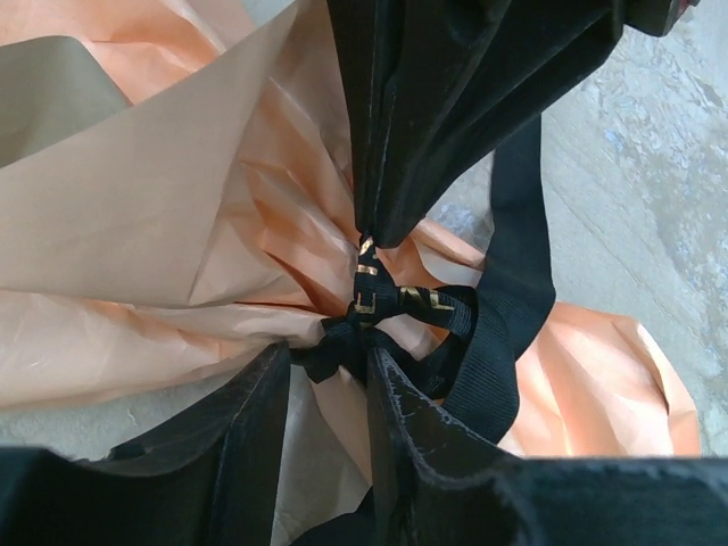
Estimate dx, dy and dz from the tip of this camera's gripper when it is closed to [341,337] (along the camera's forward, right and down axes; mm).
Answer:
(-9, 5, -7)

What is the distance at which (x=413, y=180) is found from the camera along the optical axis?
120 millimetres

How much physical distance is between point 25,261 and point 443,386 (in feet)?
0.332

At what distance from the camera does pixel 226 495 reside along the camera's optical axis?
0.223 feet

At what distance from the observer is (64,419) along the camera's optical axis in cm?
17.1

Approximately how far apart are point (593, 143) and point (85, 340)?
273 millimetres

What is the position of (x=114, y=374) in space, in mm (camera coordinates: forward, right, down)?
(125, -65, 26)

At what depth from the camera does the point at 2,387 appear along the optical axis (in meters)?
0.115

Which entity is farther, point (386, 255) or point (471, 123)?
point (386, 255)

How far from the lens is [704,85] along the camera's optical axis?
0.326 meters

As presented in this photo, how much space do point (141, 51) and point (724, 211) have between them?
1.040 ft

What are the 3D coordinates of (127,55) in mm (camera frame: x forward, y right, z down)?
(150, -74, -68)

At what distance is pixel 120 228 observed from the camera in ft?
0.277

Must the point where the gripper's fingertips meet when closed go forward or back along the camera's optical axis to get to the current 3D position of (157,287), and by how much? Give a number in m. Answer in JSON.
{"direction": "back", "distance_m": 0.054}

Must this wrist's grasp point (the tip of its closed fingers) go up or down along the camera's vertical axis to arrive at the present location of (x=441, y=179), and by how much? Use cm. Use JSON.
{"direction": "up", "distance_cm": 5.1}

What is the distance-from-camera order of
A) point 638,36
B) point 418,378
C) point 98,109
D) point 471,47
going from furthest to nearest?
1. point 638,36
2. point 418,378
3. point 98,109
4. point 471,47

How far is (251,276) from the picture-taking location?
12.5 cm

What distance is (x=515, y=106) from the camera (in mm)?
125

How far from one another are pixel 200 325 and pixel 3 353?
0.046 metres

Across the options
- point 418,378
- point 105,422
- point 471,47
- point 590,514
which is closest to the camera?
point 590,514

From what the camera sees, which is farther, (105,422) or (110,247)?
(105,422)

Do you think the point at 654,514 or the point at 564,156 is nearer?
the point at 654,514

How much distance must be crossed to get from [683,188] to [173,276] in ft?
0.987

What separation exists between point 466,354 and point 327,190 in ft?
0.200

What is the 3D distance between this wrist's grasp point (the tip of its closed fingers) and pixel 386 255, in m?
0.036

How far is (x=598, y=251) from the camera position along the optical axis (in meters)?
0.258

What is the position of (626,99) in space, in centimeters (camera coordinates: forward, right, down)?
(30.3, 16.0, -10.6)
